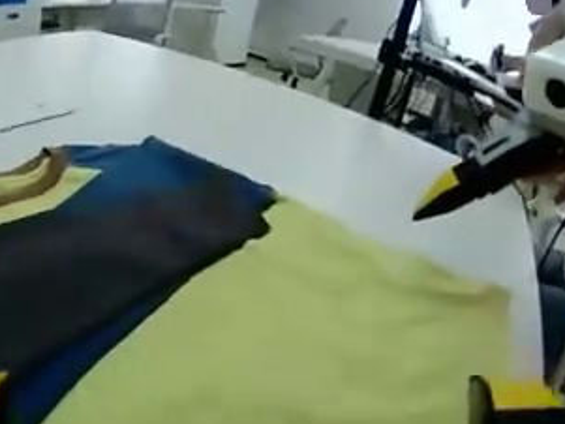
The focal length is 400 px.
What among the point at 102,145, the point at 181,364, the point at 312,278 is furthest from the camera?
the point at 102,145

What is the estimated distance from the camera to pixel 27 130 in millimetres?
379

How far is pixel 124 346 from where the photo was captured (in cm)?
19.3

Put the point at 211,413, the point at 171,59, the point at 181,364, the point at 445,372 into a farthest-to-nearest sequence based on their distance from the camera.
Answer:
1. the point at 171,59
2. the point at 445,372
3. the point at 181,364
4. the point at 211,413

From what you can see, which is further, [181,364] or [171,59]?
[171,59]

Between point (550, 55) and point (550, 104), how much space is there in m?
0.04

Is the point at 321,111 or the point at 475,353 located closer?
the point at 475,353

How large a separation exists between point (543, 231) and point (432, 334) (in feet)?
3.56

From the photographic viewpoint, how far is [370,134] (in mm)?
647

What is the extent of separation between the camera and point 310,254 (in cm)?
30.8

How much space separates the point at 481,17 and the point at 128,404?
4.54 meters

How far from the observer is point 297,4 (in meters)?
4.44

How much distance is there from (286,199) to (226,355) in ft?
0.61

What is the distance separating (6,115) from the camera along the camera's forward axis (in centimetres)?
40.2

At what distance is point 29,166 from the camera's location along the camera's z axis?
31.2cm

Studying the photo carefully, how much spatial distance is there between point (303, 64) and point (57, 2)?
192.3 centimetres

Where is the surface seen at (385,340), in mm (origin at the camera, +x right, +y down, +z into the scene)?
(69, 83, 247)

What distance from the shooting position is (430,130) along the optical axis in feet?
6.39

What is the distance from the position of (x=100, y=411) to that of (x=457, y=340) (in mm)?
236

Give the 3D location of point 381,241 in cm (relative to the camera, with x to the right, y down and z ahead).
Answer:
(9.0, 2.6, 35.4)

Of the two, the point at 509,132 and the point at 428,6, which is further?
the point at 428,6

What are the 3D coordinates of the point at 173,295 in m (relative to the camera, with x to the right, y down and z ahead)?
(-0.067, 0.052, 0.236)

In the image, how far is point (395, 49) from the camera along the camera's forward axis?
0.87 m
